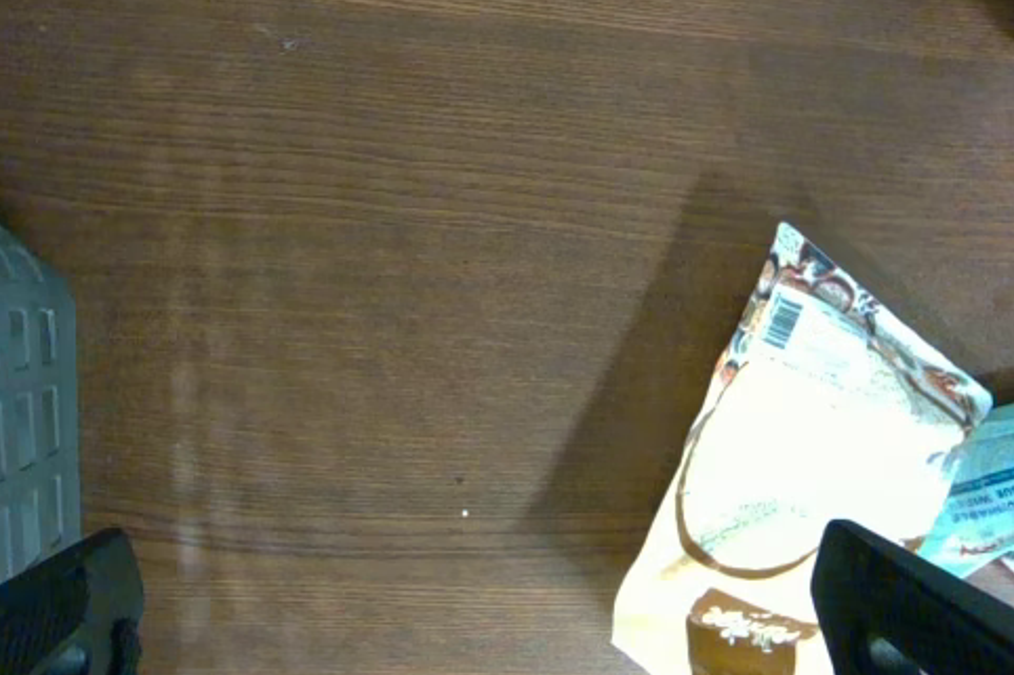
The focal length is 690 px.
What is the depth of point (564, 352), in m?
0.339
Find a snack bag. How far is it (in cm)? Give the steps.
Pixel: (842, 413)
Edge pixels: (688, 442), (909, 542)
Span in pixels = √((909 − 688)² + (542 − 442)²) = 243 px
Physical span ≈ 11.5 cm
Depth = focal length × physical span ÷ span in pixels = 690 × 11.5 ÷ 243 = 32.7 cm
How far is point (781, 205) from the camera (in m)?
0.347
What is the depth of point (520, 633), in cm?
34.0
